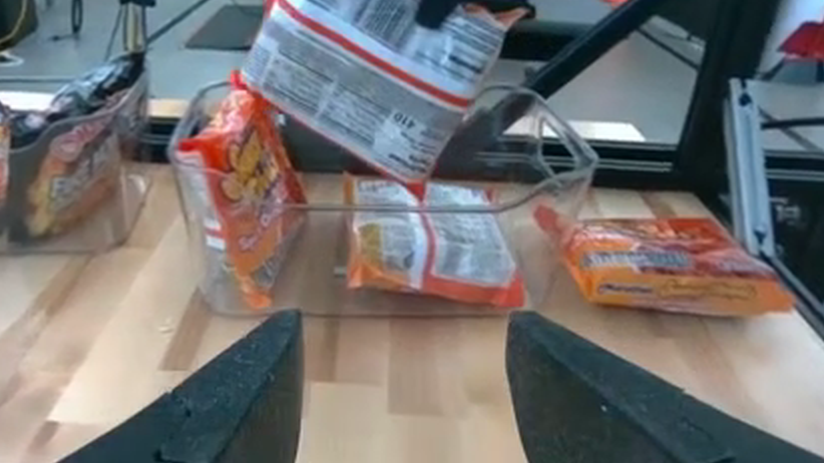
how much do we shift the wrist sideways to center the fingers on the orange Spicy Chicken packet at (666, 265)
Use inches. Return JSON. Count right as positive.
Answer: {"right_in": 7.4}
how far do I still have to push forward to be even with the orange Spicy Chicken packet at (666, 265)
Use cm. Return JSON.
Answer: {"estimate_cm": 27.6}
